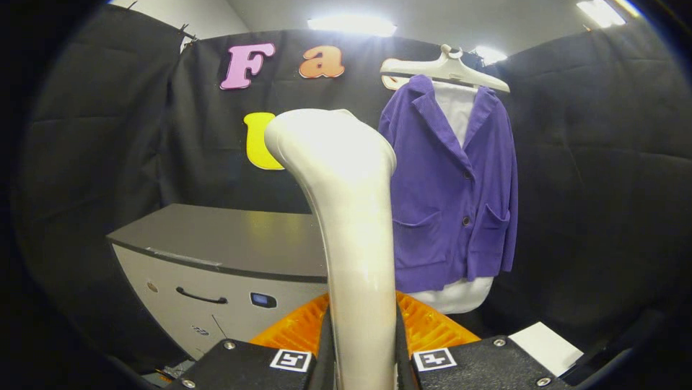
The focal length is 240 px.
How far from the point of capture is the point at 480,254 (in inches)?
19.92

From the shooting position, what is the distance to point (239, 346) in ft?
0.217

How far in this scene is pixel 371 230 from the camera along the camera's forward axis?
113 millimetres

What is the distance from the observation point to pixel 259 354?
0.064m

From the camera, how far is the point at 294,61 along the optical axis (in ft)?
3.163

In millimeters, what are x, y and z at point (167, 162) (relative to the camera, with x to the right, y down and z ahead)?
(-859, -173, 879)

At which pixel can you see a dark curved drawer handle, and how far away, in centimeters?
[201,297], 30.9 centimeters

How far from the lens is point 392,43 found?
1.023m

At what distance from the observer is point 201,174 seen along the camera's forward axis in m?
0.945

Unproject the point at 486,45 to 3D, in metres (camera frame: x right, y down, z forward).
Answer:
(1.833, -2.306, 2.113)

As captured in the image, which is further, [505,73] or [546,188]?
[505,73]

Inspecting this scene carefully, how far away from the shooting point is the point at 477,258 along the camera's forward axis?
50.3cm

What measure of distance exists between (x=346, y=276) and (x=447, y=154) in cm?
47.4

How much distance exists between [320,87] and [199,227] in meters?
0.881

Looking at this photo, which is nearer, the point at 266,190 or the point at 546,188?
the point at 546,188

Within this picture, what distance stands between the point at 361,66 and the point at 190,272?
117.6cm

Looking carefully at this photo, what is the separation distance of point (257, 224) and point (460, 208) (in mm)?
467

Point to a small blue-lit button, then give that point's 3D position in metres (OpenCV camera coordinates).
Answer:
(263,300), at (-0.131, 0.185, 0.316)

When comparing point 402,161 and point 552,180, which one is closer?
point 402,161
